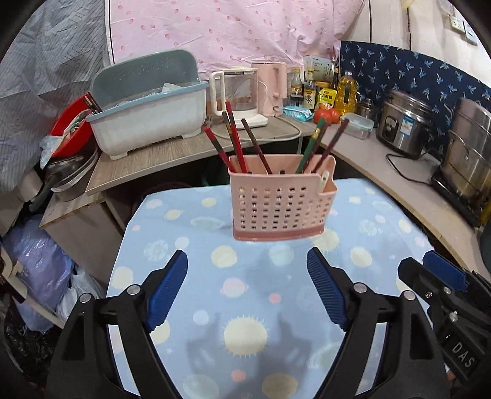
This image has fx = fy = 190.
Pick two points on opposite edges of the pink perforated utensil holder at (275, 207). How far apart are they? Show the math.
Physical size ≈ 15.6 cm
Opposite edges: (282, 154), (283, 239)
Size in pixels = √((283 − 282)² + (239 − 154)²) = 85 px
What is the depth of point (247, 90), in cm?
78.1
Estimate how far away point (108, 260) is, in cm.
62.5
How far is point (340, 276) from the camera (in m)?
0.079
